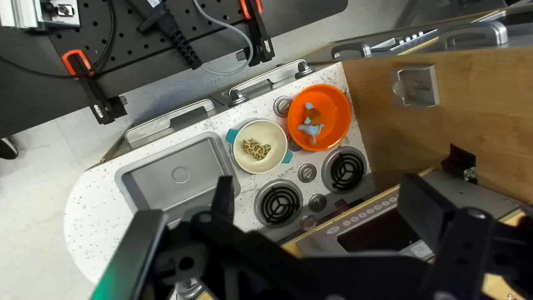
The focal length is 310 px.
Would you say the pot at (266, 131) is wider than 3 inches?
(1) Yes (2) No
(1) Yes
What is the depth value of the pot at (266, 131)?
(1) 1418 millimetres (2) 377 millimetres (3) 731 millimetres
(3) 731 millimetres
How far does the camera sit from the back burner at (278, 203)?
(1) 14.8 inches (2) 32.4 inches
(2) 32.4 inches
